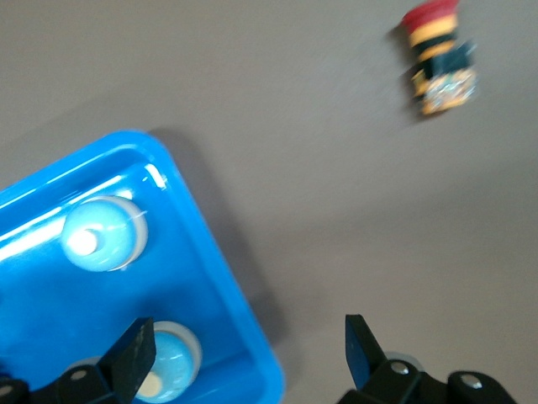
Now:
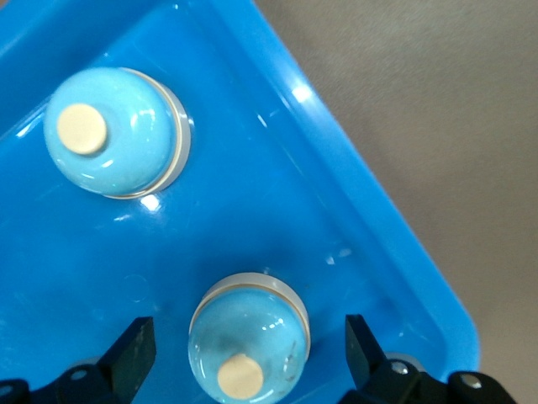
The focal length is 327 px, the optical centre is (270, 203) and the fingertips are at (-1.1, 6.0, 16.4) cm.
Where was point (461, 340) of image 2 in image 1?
[276, 388]
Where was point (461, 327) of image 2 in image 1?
[277, 380]
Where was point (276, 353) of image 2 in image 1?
[172, 373]
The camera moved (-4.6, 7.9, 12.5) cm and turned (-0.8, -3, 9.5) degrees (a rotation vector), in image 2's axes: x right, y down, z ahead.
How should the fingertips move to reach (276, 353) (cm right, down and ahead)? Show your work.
In image 1: (172, 373)
Lens distortion: small
With the camera's turn undone = (172, 373) rotated by (0.8, 3, -9.5) degrees = (219, 377)
Shift in x = 219 - 276 = -57 px
Pixels from centre = 219 - 270 = -51 px
Depth = (focal length · move right - pixels from centre · move ahead) / shift = (327 · (-4.6) - (-51) · 12.5) / (-57) = (-1504.2 - (-637.5)) / (-57) = -866.7 / (-57) = 15.2 cm
Right of the camera = (x - centre x) · depth / focal length = (276 - 270) · 15.2 / 327 = 0.3 cm
Down from the camera = (y - centre y) · depth / focal length = (353 - 203) · 15.2 / 327 = 7.0 cm
From the fingertips = (right, down, depth) - fingertips = (0.3, 7.0, 15.2) - (-1.1, 6.0, 16.4) = (1.4, 1.0, -1.2) cm
Is that point where the fingertips would close? yes
